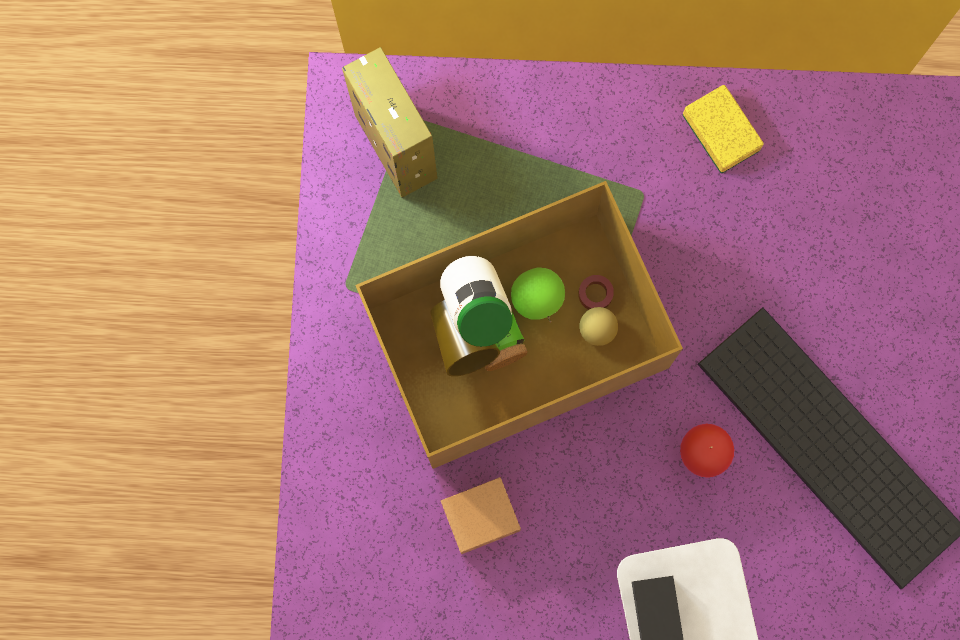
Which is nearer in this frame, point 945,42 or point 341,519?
point 341,519

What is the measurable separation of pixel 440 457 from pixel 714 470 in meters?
0.393

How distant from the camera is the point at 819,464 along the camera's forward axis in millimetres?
2244

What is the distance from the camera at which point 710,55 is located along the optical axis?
2.912 metres

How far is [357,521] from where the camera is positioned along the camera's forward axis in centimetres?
225.1

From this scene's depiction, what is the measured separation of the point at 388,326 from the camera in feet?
7.544

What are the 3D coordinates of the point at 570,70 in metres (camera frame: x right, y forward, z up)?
(0.139, 2.378, 0.384)

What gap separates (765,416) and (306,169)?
0.782m

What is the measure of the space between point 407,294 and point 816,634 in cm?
77.3

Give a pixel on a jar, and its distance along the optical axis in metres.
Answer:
[476,301], 2.066 metres

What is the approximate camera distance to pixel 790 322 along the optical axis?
2.301 m

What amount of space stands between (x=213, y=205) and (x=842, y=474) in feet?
5.215

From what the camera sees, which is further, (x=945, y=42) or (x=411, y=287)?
(x=945, y=42)

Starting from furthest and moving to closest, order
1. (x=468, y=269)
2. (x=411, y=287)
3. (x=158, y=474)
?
(x=158, y=474) > (x=411, y=287) > (x=468, y=269)

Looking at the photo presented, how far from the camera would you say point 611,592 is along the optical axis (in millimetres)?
2229

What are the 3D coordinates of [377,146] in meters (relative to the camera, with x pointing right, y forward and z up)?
(-0.151, 2.271, 0.255)

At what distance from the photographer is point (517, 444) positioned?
227.0 cm

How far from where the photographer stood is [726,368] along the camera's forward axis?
227.2cm
